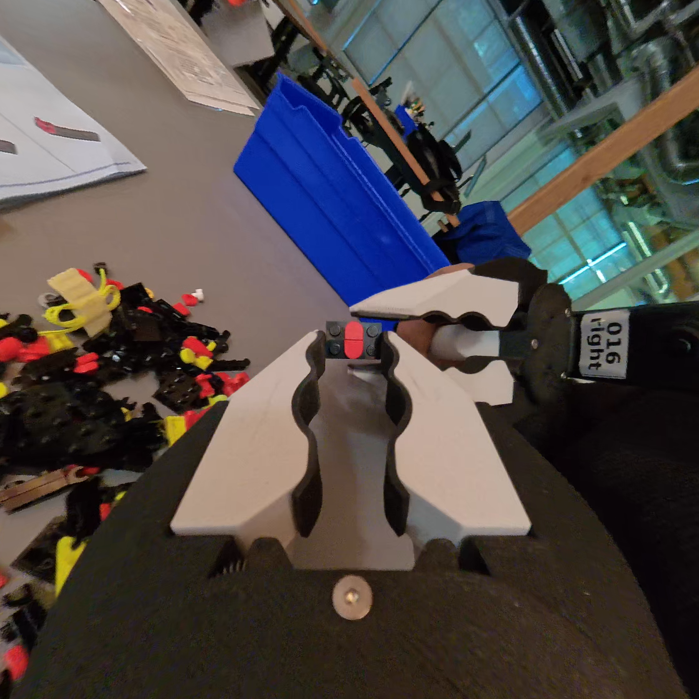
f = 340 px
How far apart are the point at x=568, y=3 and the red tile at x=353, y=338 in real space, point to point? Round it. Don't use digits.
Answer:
five hundred sixty-two centimetres
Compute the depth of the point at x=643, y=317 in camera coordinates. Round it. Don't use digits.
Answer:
seventeen centimetres
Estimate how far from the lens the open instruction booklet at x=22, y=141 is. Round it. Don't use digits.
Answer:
twenty centimetres
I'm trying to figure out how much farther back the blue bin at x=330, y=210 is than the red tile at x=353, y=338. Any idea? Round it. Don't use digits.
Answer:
twenty-two centimetres
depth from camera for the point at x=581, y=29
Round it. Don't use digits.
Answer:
three hundred seventy-eight centimetres
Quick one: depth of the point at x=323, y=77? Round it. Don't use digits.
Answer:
four hundred thirty centimetres
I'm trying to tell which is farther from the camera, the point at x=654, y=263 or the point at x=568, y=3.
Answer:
the point at x=568, y=3
